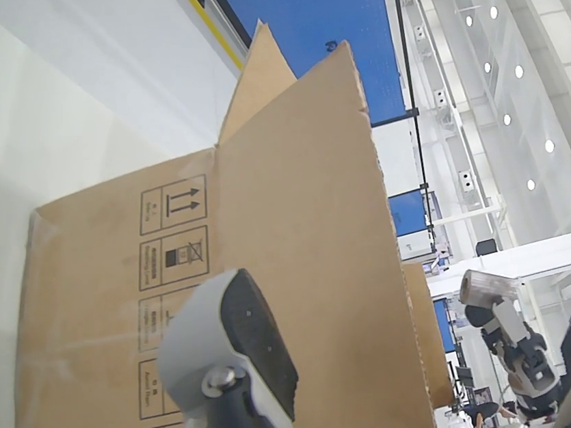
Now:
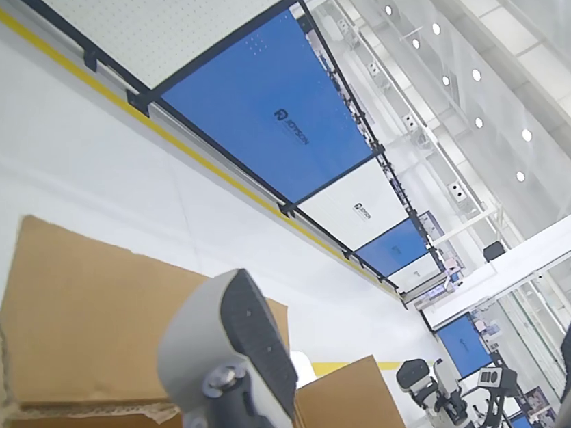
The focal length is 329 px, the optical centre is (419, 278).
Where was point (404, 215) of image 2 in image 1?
[414, 186]
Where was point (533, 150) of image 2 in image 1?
[551, 162]
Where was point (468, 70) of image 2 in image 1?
[512, 64]
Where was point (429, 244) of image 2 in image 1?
[429, 221]
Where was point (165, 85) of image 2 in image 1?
out of view
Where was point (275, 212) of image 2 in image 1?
hidden
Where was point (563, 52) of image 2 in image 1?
out of view
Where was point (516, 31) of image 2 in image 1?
out of view
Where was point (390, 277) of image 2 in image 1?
hidden
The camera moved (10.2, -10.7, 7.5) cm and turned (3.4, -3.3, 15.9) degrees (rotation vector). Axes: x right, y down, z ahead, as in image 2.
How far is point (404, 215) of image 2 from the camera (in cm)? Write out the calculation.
In image 1: (414, 186)
Lens distortion: small
Without the rotation = (414, 186) rotated by (-3.4, 3.3, -15.9) degrees = (411, 209)
Disparity in x = 411 − 404 = 7 px, too small to triangulate
Depth by eye ≈ 419.8 cm
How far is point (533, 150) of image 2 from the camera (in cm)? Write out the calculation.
In image 1: (551, 162)
Lens distortion: small
Without the rotation = (551, 162) rotated by (-3.4, 3.3, -15.9) degrees = (536, 147)
Disparity in x = 536 − 533 = 3 px, too small to triangulate
Depth by eye ≈ 765.6 cm
